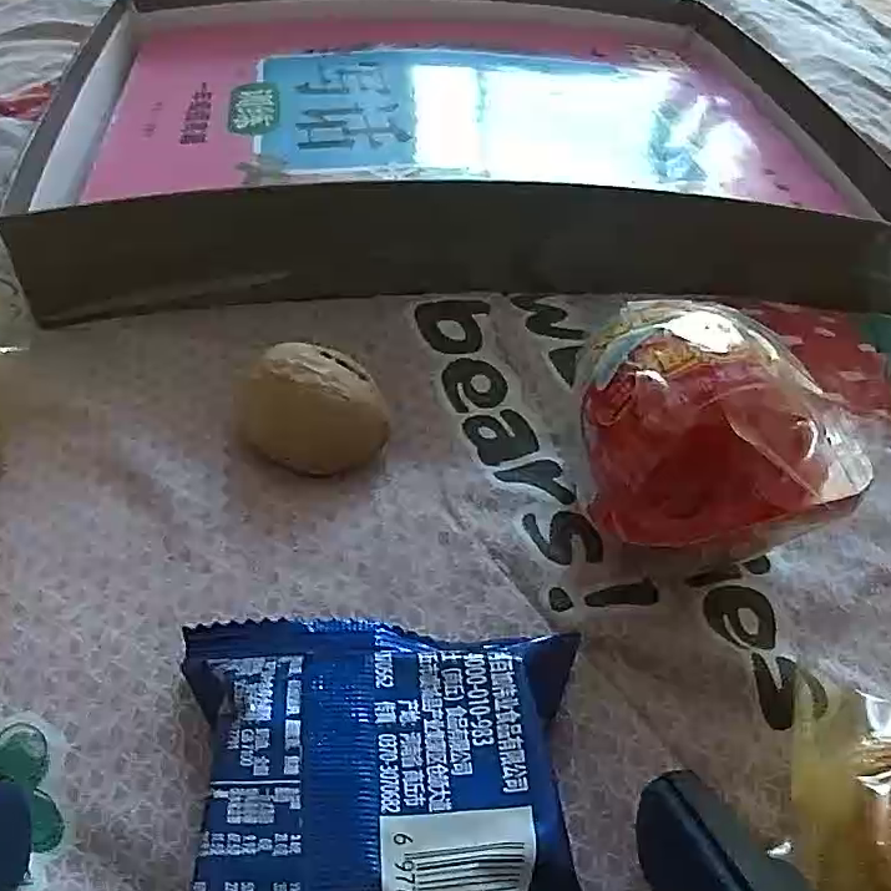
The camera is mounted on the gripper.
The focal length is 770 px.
If air were blown at the dark shallow box located at 259,238 from the photo's middle outward, which way would the dark shallow box located at 259,238 be pushed, right or left?
left

Would tapping the small brown nut located at 307,406 from the left move it closer to the middle of the image?
yes

